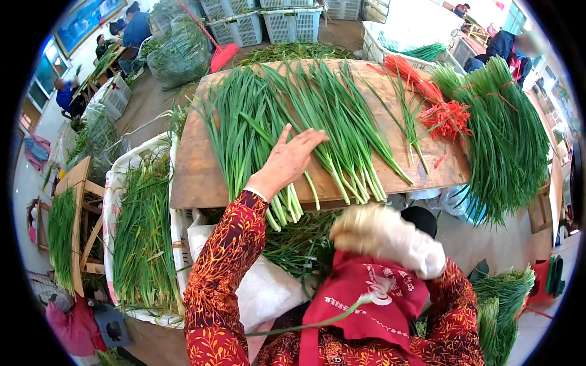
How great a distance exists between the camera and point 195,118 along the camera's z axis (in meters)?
0.437

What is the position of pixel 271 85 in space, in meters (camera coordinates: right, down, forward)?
(-0.076, -0.266, 0.462)

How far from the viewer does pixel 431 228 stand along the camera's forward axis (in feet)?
1.214

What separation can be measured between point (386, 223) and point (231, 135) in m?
0.330

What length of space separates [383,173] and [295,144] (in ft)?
0.643

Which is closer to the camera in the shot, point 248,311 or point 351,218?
point 351,218

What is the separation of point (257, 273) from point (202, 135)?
0.355m

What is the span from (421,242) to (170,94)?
1795 millimetres

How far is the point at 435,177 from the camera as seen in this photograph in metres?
0.360

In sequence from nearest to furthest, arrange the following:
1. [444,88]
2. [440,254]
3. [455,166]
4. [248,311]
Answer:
[440,254]
[248,311]
[455,166]
[444,88]

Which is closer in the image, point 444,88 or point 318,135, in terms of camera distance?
point 318,135

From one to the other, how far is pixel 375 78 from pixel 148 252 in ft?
3.202

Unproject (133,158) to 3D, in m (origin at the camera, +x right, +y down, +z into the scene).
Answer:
(-0.748, -0.107, 0.593)

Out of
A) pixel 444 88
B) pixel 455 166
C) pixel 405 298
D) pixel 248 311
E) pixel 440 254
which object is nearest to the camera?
pixel 440 254

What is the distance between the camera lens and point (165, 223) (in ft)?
1.619

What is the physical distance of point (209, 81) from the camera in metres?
0.497

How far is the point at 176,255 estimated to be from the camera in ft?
1.346

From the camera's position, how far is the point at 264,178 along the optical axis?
0.298 metres

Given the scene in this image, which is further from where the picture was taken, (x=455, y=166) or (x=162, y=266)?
(x=162, y=266)

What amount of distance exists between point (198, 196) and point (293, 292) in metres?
0.293

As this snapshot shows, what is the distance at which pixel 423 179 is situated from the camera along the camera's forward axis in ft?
1.180

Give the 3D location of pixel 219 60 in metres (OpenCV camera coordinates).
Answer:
(-0.642, -0.976, 1.169)

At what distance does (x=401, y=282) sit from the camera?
0.328 metres
